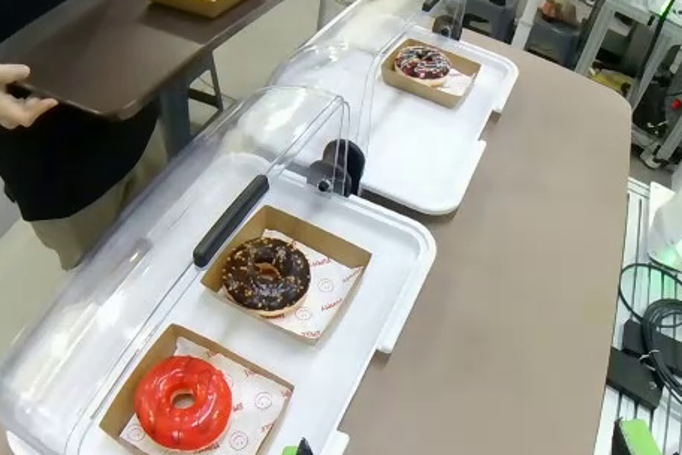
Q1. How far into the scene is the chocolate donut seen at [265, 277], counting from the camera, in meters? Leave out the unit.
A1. 0.555

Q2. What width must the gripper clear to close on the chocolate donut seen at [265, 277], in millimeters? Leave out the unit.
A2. 91

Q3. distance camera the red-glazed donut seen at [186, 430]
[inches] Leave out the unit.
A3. 17.2

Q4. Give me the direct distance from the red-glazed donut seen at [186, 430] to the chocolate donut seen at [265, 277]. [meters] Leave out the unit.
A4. 0.185

